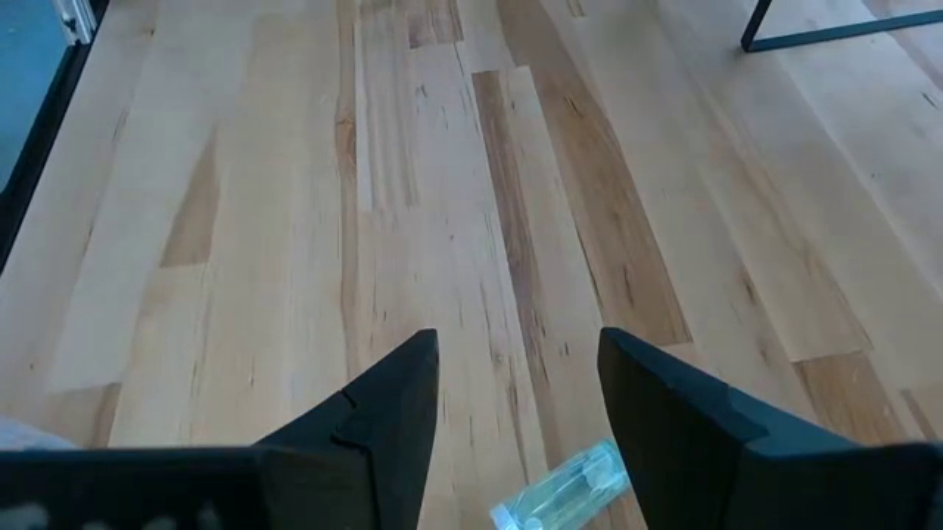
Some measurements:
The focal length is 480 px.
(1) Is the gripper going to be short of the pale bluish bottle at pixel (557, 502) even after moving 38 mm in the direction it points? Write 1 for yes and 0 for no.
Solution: 1
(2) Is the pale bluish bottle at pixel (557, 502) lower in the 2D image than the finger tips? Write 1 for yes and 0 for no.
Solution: 1.
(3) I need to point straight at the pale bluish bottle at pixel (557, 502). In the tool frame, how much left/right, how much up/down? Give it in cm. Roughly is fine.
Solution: 2 cm right, 11 cm down.
